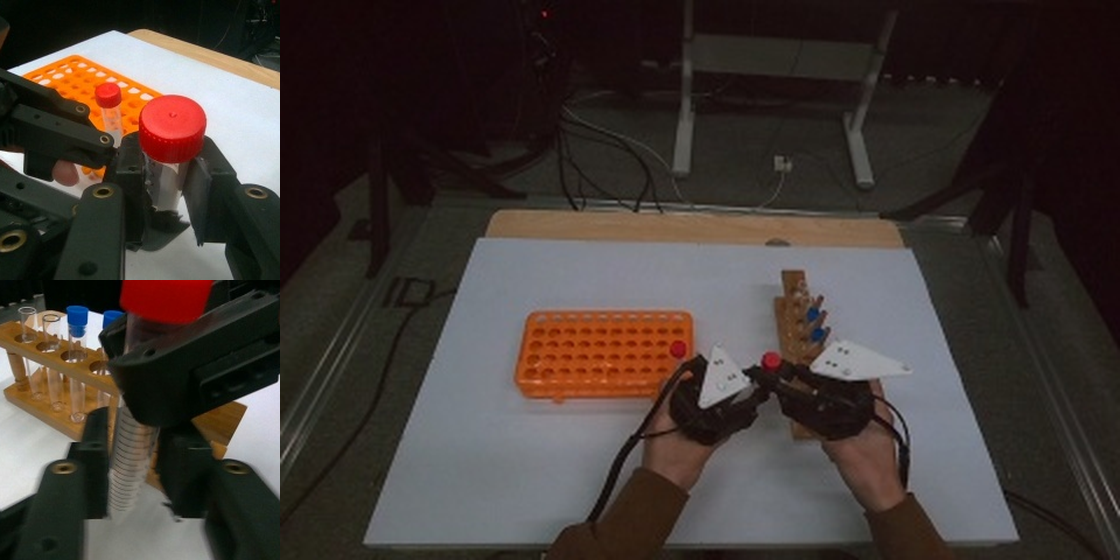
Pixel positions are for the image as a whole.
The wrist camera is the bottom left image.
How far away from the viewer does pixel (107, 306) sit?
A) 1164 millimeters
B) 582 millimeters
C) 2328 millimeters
A
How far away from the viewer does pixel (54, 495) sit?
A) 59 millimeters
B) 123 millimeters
A
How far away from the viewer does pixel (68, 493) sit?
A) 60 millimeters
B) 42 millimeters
A
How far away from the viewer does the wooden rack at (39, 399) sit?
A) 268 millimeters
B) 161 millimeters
A
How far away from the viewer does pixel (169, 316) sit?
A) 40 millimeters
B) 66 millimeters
B
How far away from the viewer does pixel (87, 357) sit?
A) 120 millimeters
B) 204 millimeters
B
